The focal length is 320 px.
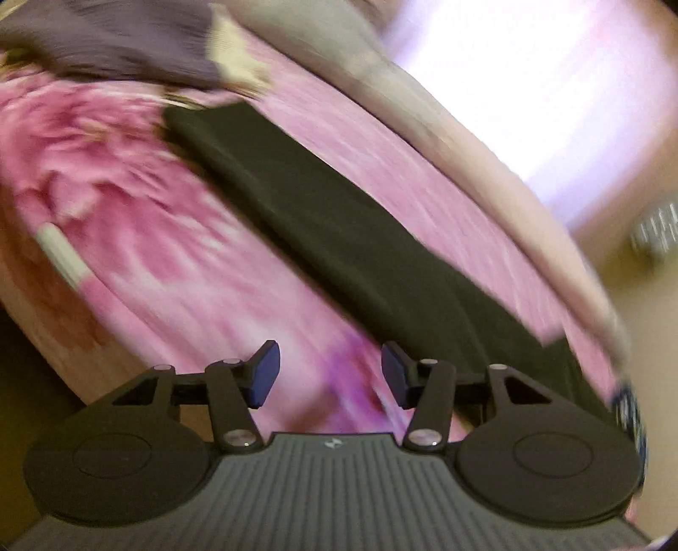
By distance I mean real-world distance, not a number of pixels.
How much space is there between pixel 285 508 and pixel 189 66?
40.9 centimetres

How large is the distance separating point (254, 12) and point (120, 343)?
2.933ft

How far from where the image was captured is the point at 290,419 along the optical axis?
0.160 m

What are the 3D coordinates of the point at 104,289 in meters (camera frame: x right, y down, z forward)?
(-0.127, 0.010, 0.142)

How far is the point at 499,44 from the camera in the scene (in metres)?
1.280

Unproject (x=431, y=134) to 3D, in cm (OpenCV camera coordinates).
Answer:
(23.9, -33.6, 70.4)

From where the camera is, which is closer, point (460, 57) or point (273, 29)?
point (273, 29)

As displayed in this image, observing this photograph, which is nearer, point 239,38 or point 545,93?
point 239,38

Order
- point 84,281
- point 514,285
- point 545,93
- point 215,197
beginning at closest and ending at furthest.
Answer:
point 84,281, point 215,197, point 514,285, point 545,93

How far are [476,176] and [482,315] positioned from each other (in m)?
0.531

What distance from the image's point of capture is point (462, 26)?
1288mm

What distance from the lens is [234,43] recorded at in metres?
0.375

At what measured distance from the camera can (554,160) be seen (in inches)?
59.54

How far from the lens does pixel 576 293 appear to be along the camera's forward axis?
0.774 meters

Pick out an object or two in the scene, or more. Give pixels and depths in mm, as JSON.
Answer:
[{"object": "trousers", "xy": [339, 237], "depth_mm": 262}, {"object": "purple-grey cloth", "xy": [114, 43], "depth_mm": 209}]

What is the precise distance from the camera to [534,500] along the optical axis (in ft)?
0.118

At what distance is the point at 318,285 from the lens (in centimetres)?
23.6

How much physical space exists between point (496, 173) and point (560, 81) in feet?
4.411
